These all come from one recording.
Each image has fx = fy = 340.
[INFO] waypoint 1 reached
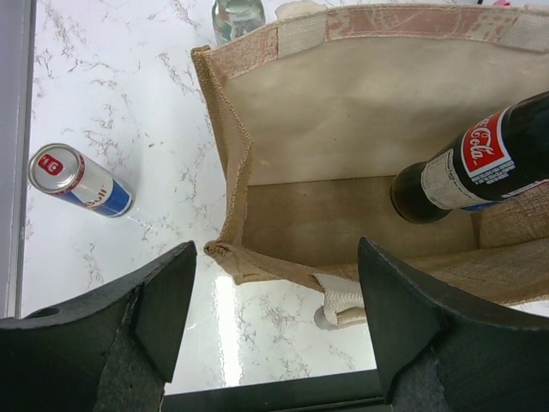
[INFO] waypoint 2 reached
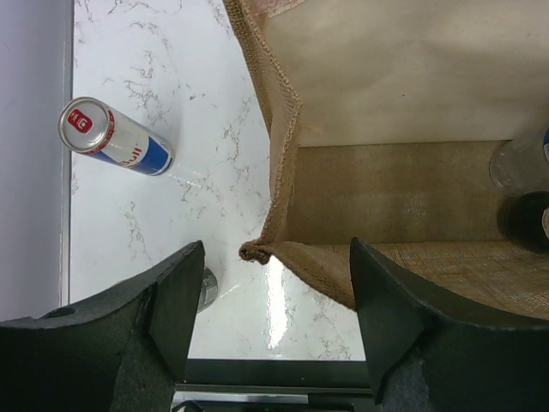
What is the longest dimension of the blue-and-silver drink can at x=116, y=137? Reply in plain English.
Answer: Measured along its longest side, the blue-and-silver drink can at x=116, y=137 is about 0.133 metres.
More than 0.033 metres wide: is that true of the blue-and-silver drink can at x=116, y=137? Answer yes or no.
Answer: Yes.
